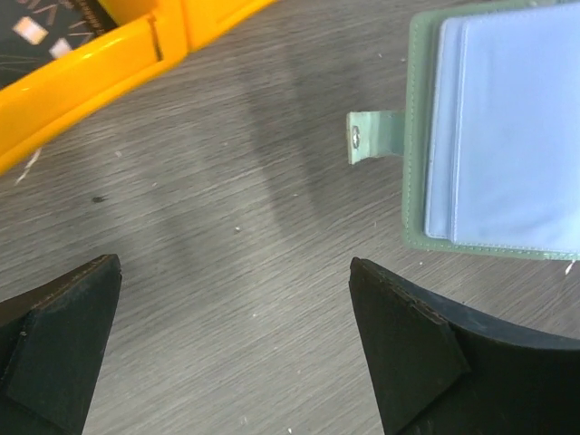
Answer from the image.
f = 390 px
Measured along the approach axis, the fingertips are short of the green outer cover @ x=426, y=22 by 8 centimetres.
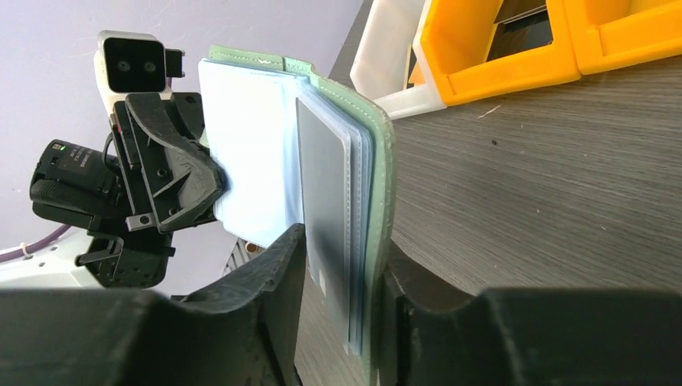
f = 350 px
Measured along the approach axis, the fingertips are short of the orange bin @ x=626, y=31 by 12 centimetres.
